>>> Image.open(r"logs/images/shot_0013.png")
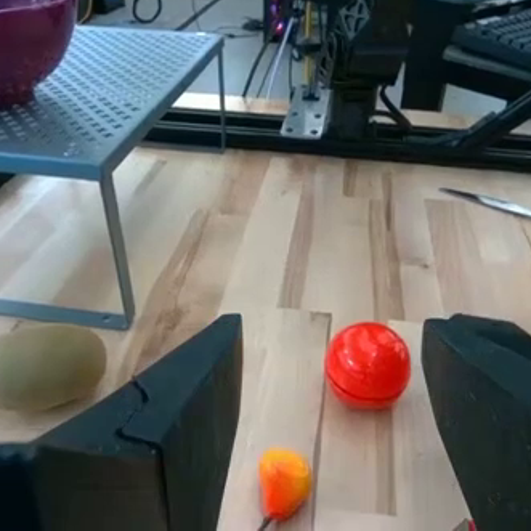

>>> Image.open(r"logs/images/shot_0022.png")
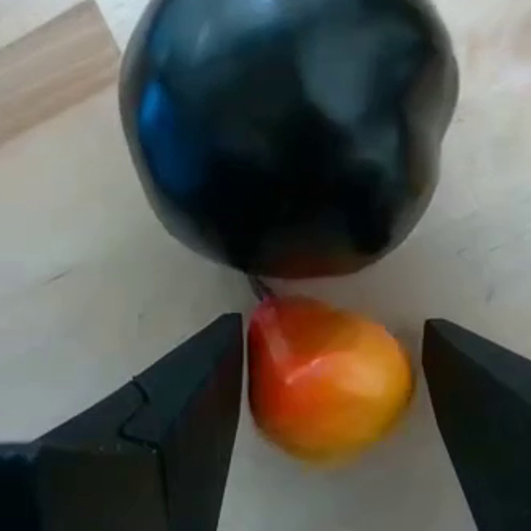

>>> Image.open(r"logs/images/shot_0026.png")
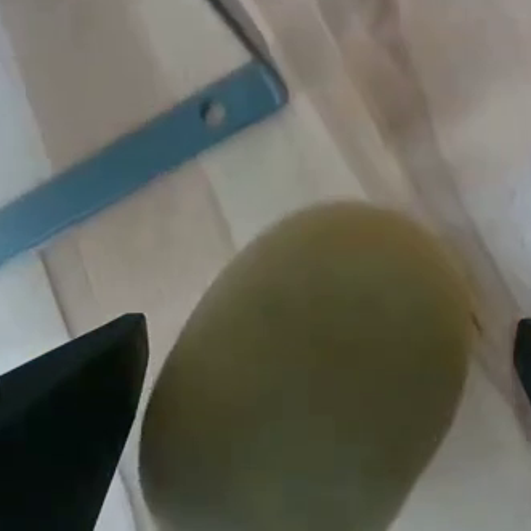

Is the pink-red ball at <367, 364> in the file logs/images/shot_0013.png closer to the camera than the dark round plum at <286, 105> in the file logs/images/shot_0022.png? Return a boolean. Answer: False
